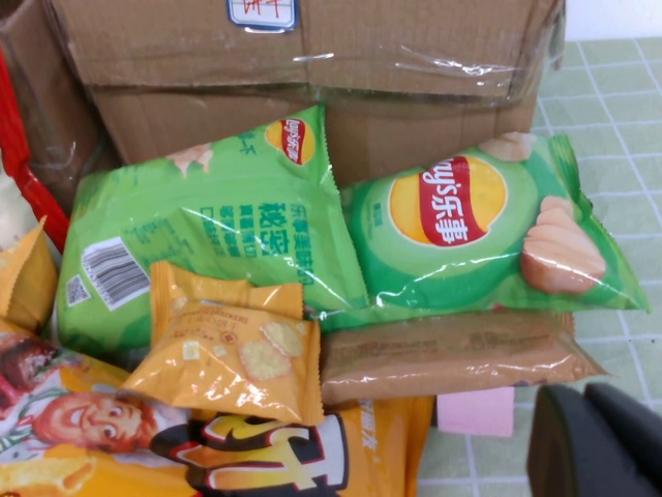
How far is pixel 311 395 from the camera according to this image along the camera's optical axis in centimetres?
27.8

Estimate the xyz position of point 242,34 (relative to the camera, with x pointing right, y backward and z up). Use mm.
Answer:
(-46, -349, 129)

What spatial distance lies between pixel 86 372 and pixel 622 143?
40.6 centimetres

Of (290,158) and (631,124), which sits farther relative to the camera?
(631,124)

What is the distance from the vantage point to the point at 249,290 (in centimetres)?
32.8

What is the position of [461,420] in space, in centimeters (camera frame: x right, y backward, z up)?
(6.6, -30.4, -7.6)

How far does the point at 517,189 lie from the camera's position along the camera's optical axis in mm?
332

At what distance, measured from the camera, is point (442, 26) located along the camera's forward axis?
12.84 inches

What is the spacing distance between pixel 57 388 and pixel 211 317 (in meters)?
0.072

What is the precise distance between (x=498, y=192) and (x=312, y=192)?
3.94 inches

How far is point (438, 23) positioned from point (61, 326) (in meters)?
0.265

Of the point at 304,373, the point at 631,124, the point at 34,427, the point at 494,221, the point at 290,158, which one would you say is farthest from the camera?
the point at 631,124

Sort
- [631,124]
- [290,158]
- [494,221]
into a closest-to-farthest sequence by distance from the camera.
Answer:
[494,221], [290,158], [631,124]

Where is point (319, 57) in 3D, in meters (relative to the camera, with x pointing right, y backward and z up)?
(-0.004, -0.350, 0.117)

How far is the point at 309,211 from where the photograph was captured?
1.102 ft

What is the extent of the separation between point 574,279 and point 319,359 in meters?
0.130

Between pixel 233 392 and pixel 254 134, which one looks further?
pixel 254 134

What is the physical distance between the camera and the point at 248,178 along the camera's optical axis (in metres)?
0.337

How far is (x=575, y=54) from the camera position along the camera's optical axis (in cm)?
55.8

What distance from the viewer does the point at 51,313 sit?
37.0cm

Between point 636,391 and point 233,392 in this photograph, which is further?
point 636,391

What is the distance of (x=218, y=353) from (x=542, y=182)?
19.4 centimetres

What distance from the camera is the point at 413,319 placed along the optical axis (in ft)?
1.068
